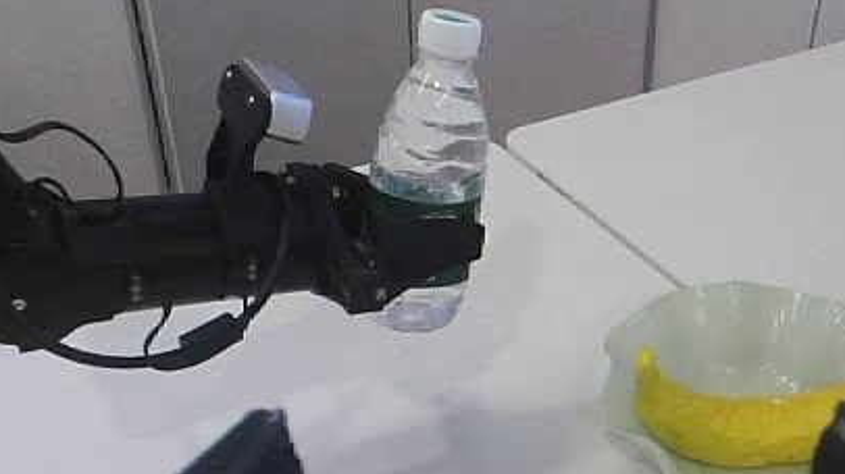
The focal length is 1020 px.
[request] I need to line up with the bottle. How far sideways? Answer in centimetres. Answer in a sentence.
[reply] It's 5.6 cm left.
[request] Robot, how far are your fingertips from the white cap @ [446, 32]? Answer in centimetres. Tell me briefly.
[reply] About 42.3 cm.
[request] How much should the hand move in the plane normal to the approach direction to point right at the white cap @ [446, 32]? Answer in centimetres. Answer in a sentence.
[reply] Go 4.8 cm left and 5.5 cm down.
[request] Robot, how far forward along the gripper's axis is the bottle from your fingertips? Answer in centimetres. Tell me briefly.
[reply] The bottle: 39.8 cm.
